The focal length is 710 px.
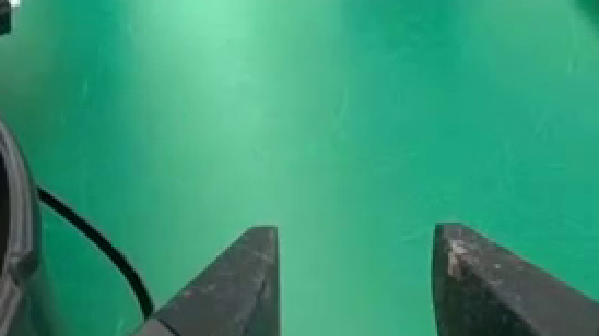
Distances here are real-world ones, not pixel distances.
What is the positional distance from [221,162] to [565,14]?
0.250 metres

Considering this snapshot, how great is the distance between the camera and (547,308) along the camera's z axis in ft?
0.254

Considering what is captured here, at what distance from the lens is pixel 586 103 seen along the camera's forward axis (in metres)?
0.409

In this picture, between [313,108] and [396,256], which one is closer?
[396,256]

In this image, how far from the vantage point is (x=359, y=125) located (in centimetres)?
40.0

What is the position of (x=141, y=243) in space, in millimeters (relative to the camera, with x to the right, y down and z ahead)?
(-78, 37, 348)

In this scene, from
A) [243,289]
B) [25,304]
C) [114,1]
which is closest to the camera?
[243,289]

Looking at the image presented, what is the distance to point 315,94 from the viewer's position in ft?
1.366

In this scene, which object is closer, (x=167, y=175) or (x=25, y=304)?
(x=25, y=304)

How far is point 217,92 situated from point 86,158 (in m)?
0.085

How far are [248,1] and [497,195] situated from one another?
0.215 metres

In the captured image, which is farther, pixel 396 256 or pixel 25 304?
pixel 396 256

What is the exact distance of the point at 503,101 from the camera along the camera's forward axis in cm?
41.1

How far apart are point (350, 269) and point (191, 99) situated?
0.145 meters

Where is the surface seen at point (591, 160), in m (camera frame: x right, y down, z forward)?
(0.155, -0.004, 0.382)

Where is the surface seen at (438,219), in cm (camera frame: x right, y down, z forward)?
(6.9, 2.5, 35.7)

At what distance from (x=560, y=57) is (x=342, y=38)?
134 mm

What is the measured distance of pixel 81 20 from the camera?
46.3 cm

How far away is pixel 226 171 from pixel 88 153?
7.7 centimetres

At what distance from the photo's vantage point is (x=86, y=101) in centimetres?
41.3

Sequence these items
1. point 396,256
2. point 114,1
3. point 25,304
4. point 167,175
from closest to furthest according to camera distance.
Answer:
point 25,304
point 396,256
point 167,175
point 114,1

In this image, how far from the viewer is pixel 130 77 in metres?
0.427

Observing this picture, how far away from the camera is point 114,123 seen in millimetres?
402
